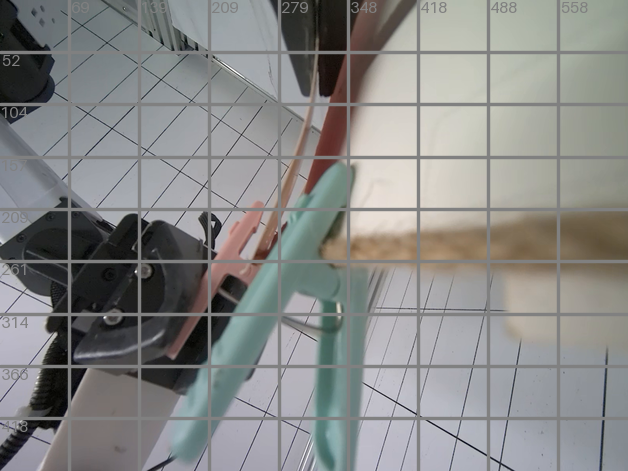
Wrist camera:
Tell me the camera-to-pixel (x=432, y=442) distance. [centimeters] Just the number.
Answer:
33.5
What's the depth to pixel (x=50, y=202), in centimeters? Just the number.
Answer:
21.9
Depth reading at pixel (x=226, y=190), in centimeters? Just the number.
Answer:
62.4
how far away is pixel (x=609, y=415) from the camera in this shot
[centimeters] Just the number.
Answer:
20.7
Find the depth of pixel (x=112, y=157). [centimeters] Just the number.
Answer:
56.9
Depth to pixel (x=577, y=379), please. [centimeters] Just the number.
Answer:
23.6
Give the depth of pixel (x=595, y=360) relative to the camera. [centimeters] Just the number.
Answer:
23.1
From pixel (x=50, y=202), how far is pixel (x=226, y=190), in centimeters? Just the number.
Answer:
41.2
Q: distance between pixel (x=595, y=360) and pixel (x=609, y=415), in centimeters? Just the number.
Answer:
4.2
